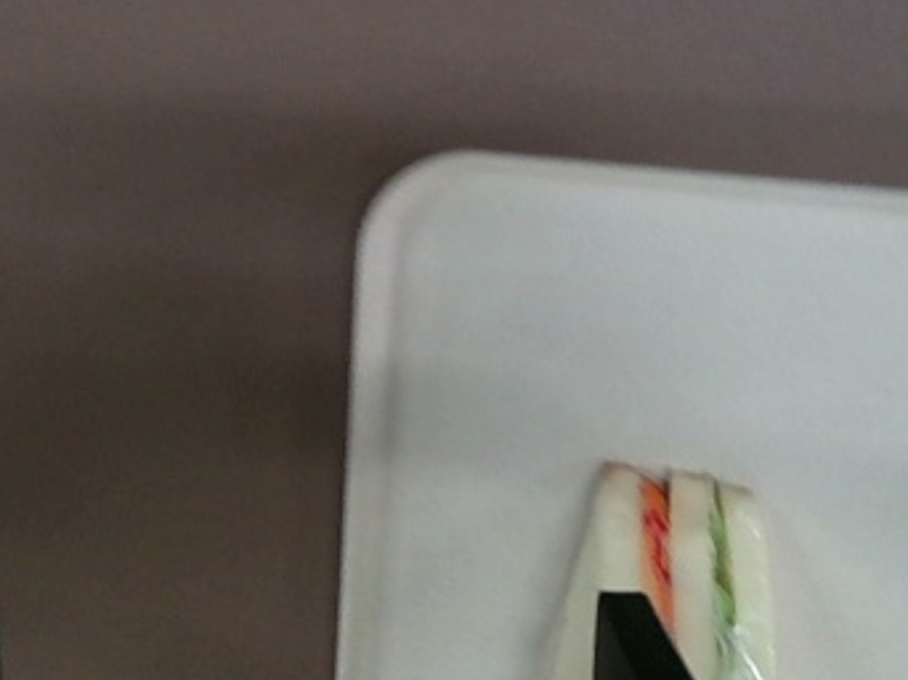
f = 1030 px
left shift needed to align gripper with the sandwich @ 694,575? no
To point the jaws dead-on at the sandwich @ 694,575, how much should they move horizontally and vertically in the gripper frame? right: 10.8 cm, down: 6.3 cm
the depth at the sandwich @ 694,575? 31.2 cm
